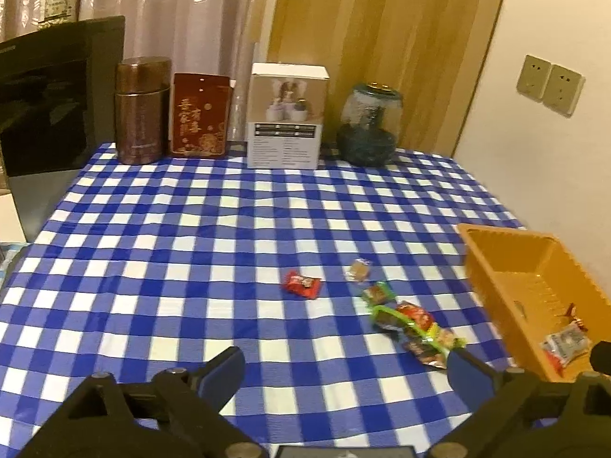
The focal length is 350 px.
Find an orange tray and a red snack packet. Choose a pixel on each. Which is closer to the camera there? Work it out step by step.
Orange tray: at (526, 279), depth ≈ 51.3 cm
Red snack packet: at (302, 286), depth ≈ 40.0 cm
Compare the depths: 40.0 < 51.3
Closer to the camera: red snack packet
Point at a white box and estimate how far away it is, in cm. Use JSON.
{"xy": [286, 95], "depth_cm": 55.2}
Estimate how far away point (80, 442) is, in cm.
5.0
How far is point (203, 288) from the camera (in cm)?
37.6
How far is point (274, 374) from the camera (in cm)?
31.5
